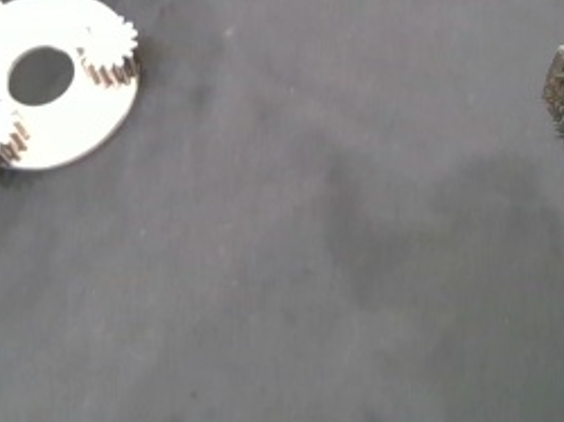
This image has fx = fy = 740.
How wide must the gripper open to fit around the gear @ (111, 39), in cm? Tell me briefly.
Answer:
From the image, the width of the gear @ (111, 39) is estimated at 3.9 cm.
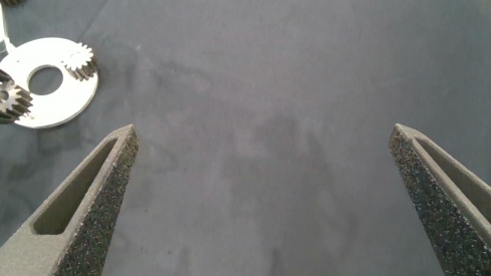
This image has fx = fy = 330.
How wide must the gripper open to fit around the silvery planetary gear @ (80, 63), in cm? Tell me briefly.
Answer:
From the image, the width of the silvery planetary gear @ (80, 63) is estimated at 4.2 cm.
